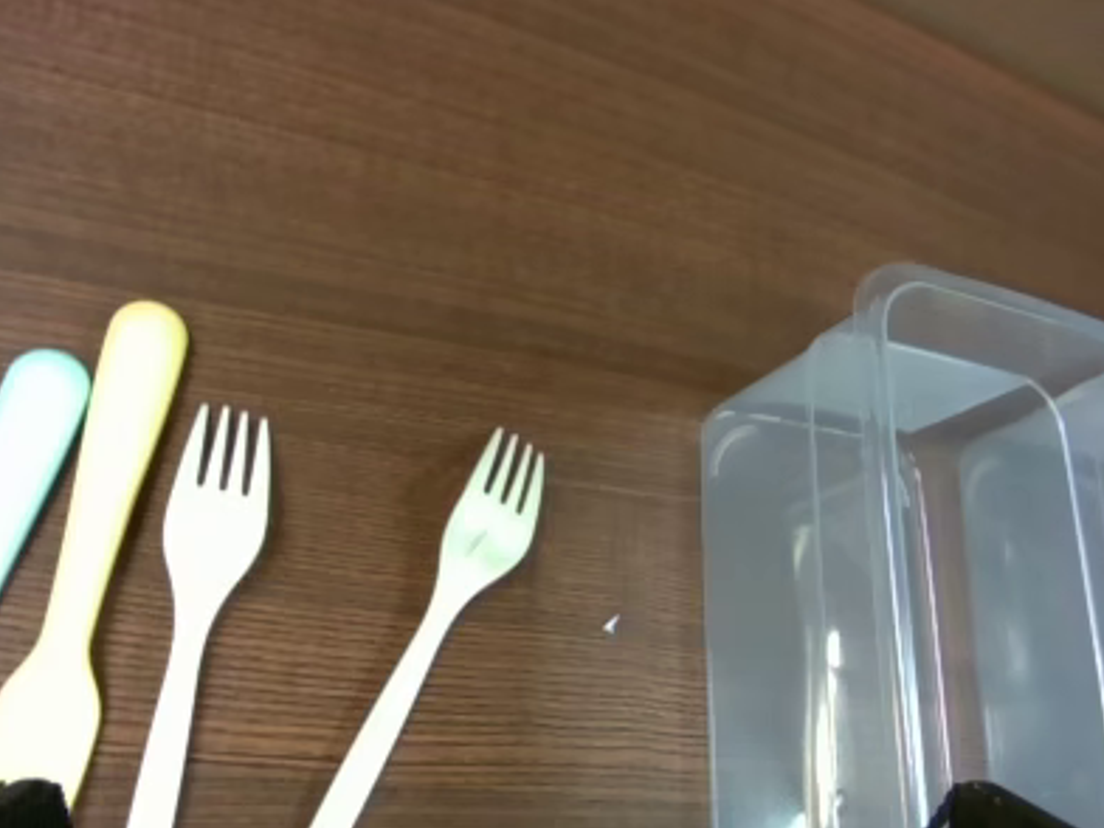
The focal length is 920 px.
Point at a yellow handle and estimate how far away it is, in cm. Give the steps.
Location: (145, 345)
Opposite edges: (56, 642), (157, 305)
Size in pixels = sqrt((157 - 56)^2 + (642 - 305)^2) = 352 px
Real size: about 10.0 cm
Depth = focal length * real size / size in pixels = 920 * 10.0 / 352 = 26.1 cm
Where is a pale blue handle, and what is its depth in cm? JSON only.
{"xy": [38, 412], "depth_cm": 24.8}
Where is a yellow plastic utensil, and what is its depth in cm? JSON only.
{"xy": [49, 711], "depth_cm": 23.3}
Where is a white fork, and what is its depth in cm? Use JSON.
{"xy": [488, 539], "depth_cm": 28.6}
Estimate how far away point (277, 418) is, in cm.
28.2
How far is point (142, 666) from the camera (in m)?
0.250
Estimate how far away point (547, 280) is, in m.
0.336
